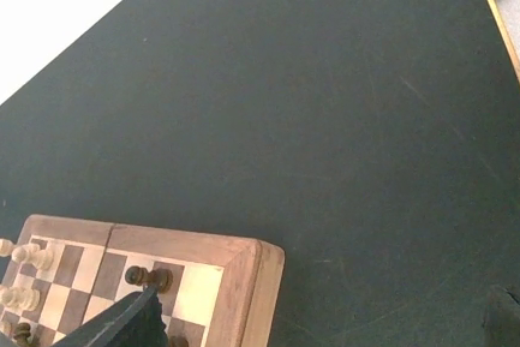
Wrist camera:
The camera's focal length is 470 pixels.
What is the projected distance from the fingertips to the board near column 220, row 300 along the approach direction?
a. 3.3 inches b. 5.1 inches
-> b
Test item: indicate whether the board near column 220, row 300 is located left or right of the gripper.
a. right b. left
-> b
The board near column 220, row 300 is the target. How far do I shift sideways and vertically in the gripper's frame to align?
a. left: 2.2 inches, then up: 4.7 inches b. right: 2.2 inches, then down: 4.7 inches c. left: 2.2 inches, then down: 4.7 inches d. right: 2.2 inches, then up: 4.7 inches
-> c
